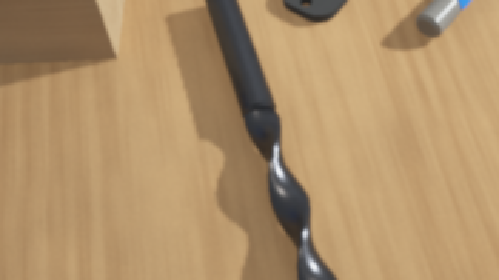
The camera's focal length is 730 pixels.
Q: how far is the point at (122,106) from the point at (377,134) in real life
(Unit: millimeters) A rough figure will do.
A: 74
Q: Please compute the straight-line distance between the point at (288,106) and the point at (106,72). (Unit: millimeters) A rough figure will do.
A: 57
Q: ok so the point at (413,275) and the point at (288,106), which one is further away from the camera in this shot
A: point at (288,106)
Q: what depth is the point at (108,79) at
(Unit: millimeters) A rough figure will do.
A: 218
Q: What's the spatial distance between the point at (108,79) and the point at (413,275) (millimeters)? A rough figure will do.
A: 104
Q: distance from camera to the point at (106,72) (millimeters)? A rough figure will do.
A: 220
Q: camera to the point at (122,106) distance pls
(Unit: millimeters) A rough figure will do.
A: 213
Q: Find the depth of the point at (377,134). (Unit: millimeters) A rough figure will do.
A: 203
